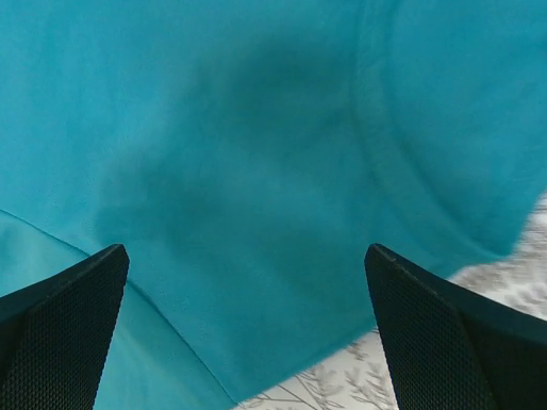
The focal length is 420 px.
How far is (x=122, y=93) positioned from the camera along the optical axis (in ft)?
0.613

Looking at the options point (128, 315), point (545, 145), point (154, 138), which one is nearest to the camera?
point (545, 145)

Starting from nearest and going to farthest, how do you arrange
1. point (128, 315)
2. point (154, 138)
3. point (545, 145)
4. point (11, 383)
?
1. point (11, 383)
2. point (545, 145)
3. point (154, 138)
4. point (128, 315)

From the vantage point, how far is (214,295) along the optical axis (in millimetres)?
196

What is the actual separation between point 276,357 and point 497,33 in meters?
0.163

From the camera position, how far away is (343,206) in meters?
0.177

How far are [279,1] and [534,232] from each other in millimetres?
135

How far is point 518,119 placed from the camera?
0.159m

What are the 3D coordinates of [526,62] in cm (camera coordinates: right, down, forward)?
(9.2, -5.2, 15.5)

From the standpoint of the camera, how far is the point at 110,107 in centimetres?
19.0

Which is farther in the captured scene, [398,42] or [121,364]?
[121,364]

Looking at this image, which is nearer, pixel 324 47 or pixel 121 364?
pixel 324 47

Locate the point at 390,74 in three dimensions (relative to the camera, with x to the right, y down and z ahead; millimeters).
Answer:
(45, -51, 165)

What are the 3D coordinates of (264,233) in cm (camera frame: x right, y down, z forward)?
(-0.4, 1.3, 18.5)

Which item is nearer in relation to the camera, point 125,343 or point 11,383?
point 11,383

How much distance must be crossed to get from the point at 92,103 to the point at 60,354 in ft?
0.438

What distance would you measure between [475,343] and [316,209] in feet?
0.339

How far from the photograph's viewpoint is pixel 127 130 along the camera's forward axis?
19.1 cm

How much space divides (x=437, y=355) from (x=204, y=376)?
0.144 metres

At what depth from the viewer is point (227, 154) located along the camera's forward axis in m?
0.181

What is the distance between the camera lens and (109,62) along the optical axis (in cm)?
18.5

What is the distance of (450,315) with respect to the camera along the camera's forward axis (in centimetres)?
8.9
